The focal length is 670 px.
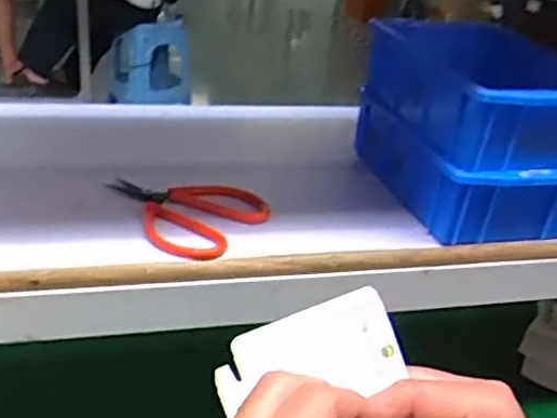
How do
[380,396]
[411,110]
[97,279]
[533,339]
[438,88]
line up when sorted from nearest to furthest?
[380,396] < [97,279] < [438,88] < [411,110] < [533,339]

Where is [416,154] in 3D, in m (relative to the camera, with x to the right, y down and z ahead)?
(0.111, -0.043, 0.542)

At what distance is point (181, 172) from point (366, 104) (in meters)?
0.18

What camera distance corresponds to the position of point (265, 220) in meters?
0.51

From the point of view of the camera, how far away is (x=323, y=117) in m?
0.72

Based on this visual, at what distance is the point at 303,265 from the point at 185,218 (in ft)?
0.31

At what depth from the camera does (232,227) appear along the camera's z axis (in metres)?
0.48

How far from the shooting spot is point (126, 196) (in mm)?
516

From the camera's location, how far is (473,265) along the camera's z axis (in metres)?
0.51

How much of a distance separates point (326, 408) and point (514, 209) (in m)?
0.30

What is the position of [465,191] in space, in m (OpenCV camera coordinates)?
(0.134, -0.012, 0.477)

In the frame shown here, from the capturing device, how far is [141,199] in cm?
51.5

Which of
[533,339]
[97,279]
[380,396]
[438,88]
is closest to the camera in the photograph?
[380,396]

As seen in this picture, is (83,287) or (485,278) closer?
(83,287)

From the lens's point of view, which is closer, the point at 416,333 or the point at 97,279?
the point at 97,279

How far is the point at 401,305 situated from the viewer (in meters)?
0.51

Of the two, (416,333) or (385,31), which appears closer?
(385,31)

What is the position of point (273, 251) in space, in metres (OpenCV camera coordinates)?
(-0.004, 0.030, 0.481)

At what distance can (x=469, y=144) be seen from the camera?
50.5 cm

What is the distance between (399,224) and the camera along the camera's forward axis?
0.53 meters

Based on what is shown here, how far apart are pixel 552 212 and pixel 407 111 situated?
136 millimetres

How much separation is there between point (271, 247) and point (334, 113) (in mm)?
278

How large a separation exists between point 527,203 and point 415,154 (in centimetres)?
9.7
